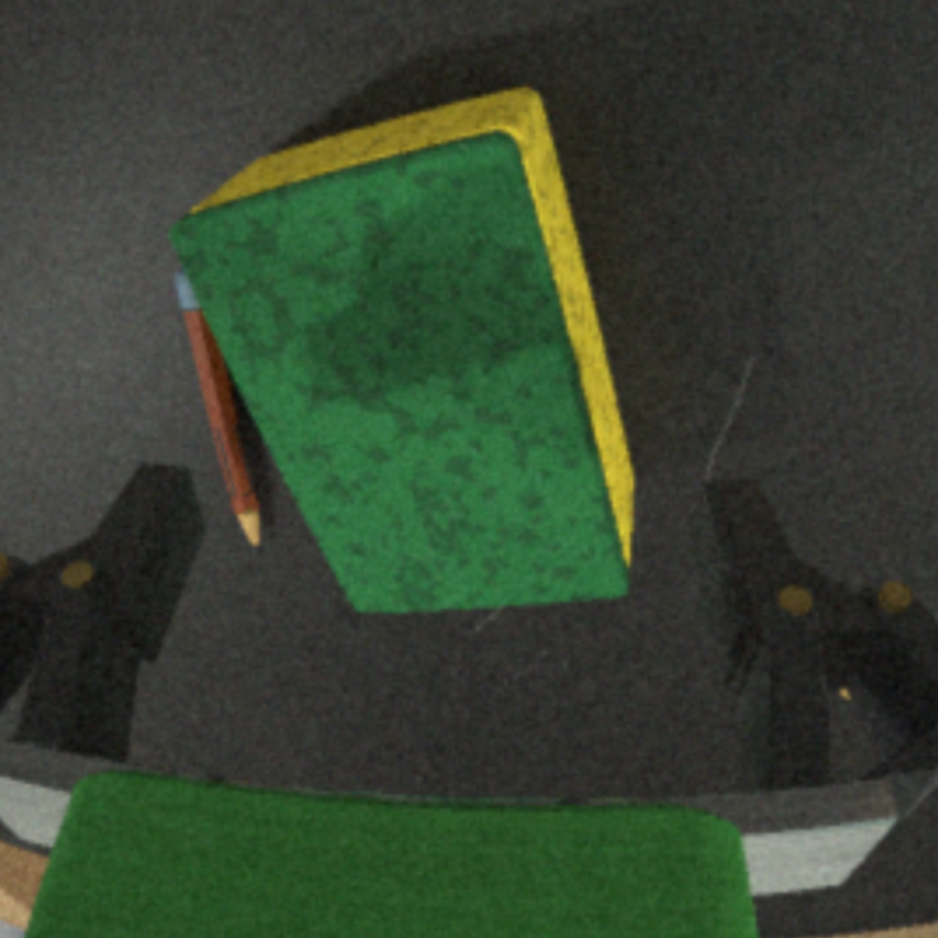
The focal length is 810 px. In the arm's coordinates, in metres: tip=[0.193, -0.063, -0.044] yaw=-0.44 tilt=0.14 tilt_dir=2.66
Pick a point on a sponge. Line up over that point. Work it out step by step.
Sponge: pixel (425, 358)
Spot straight below the gripper: (462, 442)
Gap right in the image ≈ -0.006 m
Gap up in the image ≈ 0.016 m
Image right, in the arm's axes = (cos(yaw), sin(yaw)) = (cos(-0.44), sin(-0.44)) = (0.905, -0.426)
Image up, in the arm's axes = (-sin(yaw), cos(yaw)) = (0.426, 0.905)
Move = gap right * image right + gap up * image up = -0.006 * (0.905, -0.426) + 0.016 * (0.426, 0.905) = (0.001, 0.017) m
Target = tip + move = (0.193, -0.063) + (0.001, 0.017) = (0.194, -0.046) m
Distance to move = sqrt(0.001^2 + 0.017^2) = 0.017 m
Lined up already (within 0.02 m)? 0.017 < 0.02, so yes
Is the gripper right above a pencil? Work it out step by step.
Pencil: pixel (222, 411)
Spot straight below the gripper: (462, 442)
Gap right in the image ≈ -0.065 m
Gap up in the image ≈ -0.023 m (measured parallel to the ground, though from here the point appears above the landing spot)
Image right, in the arm's axes = (cos(yaw), sin(yaw)) = (cos(-0.44), sin(-0.44)) = (0.905, -0.426)
Image up, in the arm's axes = (-sin(yaw), cos(yaw)) = (0.426, 0.905)
Move = gap right * image right + gap up * image up = -0.065 * (0.905, -0.426) + (-0.023) * (0.426, 0.905) = (-0.069, 0.007) m
Target = tip + move = (0.193, -0.063) + (-0.069, 0.007) = (0.124, -0.056) m
Distance to move = sqrt((-0.069)^2 + 0.007^2) = 0.069 m
Lined up (within 0.02 m)? 0.069 >= 0.02, so no
